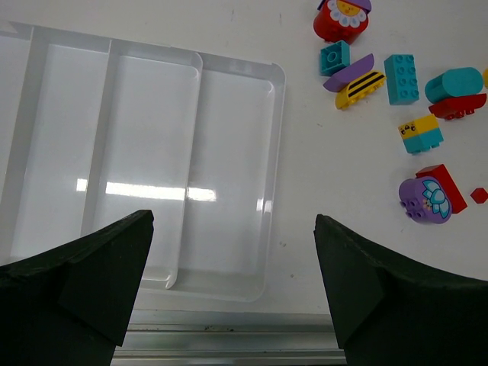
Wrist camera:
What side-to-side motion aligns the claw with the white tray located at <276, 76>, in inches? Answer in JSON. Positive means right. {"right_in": 1.7}
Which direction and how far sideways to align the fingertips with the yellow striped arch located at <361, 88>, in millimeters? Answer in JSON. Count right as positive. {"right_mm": 149}
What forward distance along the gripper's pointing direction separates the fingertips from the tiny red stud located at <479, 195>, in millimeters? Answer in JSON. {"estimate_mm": 170}
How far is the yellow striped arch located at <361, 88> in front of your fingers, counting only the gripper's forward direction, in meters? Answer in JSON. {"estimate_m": 0.248}
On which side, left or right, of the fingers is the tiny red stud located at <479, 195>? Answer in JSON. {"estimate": "right"}
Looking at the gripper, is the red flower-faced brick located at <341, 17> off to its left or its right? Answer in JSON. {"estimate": "right"}
